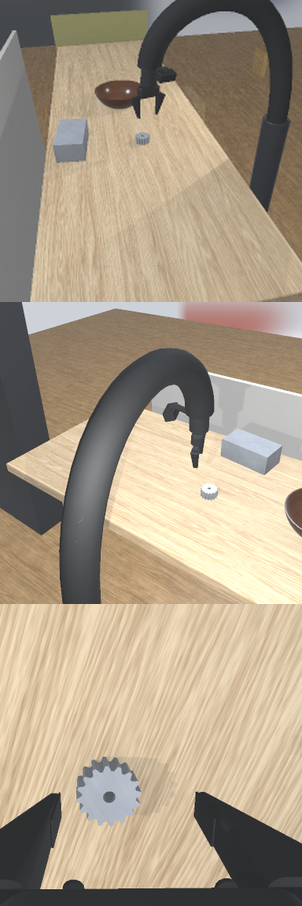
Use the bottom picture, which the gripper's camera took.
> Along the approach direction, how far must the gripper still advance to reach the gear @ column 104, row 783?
83 millimeters
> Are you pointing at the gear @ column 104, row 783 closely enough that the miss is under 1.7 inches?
Yep
